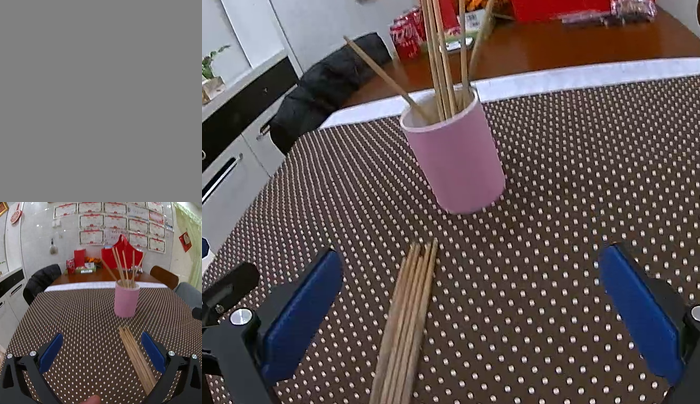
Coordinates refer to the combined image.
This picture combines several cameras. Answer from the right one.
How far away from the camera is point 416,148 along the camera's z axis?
29.8 cm

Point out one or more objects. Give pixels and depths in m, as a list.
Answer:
- pink cylindrical holder (452, 155): 0.294 m

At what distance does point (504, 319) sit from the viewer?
0.245 m

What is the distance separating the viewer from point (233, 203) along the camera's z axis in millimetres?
1086

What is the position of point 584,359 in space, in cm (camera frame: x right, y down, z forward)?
(9.1, 11.5, 19.7)

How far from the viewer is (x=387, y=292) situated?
0.305m

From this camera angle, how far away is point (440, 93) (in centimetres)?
32.2

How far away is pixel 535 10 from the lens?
0.743 metres

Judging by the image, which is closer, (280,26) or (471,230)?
(471,230)

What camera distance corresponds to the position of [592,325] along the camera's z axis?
212mm

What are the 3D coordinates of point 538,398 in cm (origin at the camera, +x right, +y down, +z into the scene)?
(5.7, 13.9, 18.9)

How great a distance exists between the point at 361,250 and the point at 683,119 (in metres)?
0.417

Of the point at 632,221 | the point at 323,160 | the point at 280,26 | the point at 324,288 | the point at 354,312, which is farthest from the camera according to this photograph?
the point at 280,26

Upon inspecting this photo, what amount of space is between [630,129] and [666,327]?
0.339m

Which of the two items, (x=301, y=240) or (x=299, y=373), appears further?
(x=301, y=240)

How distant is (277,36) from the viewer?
1222 mm

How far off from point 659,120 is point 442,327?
1.119 feet

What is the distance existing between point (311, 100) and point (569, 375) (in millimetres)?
817
